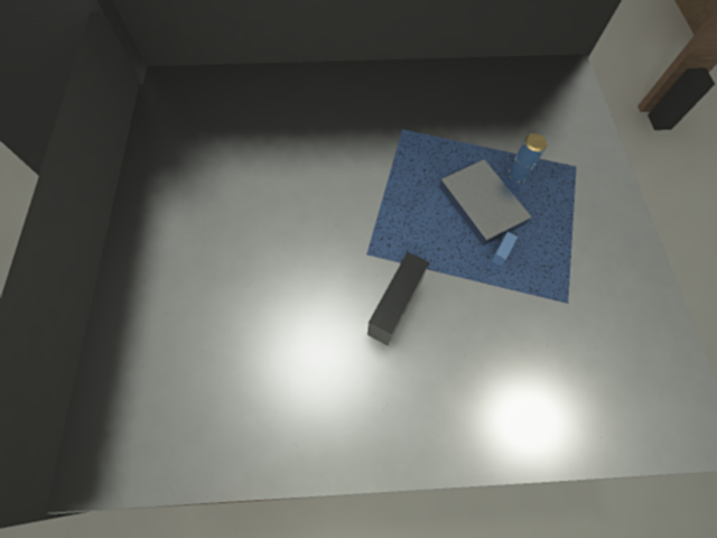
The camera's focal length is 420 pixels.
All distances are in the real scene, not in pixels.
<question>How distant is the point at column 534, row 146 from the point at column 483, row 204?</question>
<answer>17.5 cm</answer>
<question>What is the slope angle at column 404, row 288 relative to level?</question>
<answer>0 deg</answer>
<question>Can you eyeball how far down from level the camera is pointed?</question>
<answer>65 deg</answer>
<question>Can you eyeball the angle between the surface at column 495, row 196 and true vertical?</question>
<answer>90 deg</answer>
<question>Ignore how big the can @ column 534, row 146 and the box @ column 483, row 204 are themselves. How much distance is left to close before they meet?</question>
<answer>4.3 cm</answer>
